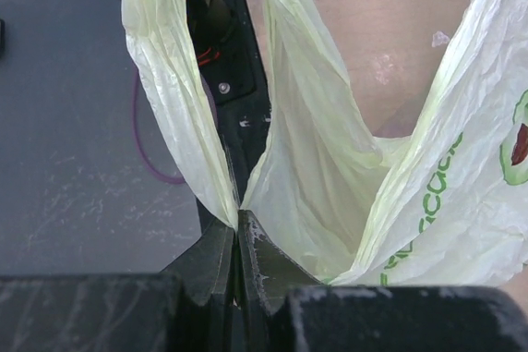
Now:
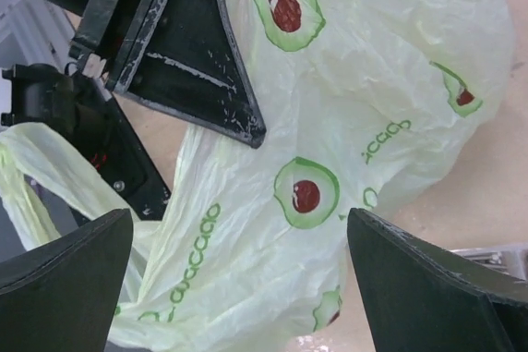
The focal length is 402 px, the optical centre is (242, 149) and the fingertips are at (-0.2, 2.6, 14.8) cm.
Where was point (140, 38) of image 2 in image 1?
out of view
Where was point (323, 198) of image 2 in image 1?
out of view
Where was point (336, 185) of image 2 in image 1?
out of view
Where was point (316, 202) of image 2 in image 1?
[525, 155]
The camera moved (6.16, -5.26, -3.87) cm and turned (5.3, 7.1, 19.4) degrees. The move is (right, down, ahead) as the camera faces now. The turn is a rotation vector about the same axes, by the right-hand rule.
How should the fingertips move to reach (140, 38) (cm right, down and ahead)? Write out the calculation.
Same point in image 1: out of view, so can't triangulate
Estimated depth ~ 17.4 cm
Right of the camera = (x - centre x) * depth / focal length = (140 - 242) * 17.4 / 402 = -4.4 cm
Down from the camera = (y - centre y) * depth / focal length = (38 - 149) * 17.4 / 402 = -4.8 cm
Offset = (right, down, depth) - fingertips = (-4.4, -4.8, 17.4) - (-0.2, 2.6, 14.8) = (-4.2, -7.4, 2.6) cm
Would closing now pinch that exact spot? no
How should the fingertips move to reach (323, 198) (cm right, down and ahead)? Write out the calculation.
Same point in image 1: out of view, so can't triangulate
Estimated depth ~ 24.8 cm
Right of the camera = (x - centre x) * depth / focal length = (323 - 242) * 24.8 / 402 = 5.0 cm
Down from the camera = (y - centre y) * depth / focal length = (198 - 149) * 24.8 / 402 = 3.0 cm
Offset = (right, down, depth) - fingertips = (5.0, 3.0, 24.8) - (-0.2, 2.6, 14.8) = (5.2, 0.4, 10.0) cm
Would closing now pinch that exact spot? no
